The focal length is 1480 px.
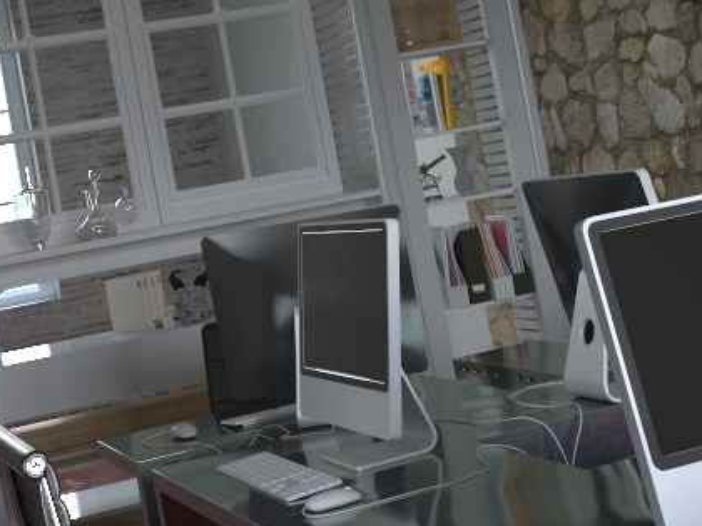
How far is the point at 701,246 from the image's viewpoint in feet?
6.56

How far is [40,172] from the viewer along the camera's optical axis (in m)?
5.26

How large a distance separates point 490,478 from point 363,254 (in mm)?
500

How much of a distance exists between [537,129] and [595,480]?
3.14 metres

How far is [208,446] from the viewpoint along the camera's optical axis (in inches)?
138

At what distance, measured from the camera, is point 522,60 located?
5.58 metres

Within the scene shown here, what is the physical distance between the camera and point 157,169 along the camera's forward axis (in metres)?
5.40

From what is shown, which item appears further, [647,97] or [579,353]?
[647,97]

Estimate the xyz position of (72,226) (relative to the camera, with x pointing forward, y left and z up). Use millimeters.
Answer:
(5279, 1001, 130)

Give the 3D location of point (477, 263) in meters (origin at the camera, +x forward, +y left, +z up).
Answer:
(5.58, -0.46, 0.00)

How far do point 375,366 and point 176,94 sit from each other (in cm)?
279

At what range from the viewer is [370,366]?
9.54ft

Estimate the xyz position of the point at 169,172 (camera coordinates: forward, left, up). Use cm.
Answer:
(542, 67, 33)

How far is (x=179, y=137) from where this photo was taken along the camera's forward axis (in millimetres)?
5463

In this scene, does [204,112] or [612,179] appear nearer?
[612,179]

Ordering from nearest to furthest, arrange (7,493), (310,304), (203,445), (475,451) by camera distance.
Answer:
(7,493) → (475,451) → (310,304) → (203,445)

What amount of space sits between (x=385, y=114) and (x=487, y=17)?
0.56m

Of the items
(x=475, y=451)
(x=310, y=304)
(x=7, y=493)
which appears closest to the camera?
(x=7, y=493)

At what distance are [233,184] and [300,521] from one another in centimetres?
300

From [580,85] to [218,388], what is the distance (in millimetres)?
1809

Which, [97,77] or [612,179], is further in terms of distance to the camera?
[97,77]

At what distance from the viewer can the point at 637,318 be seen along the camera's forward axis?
195 centimetres

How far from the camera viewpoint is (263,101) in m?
5.57
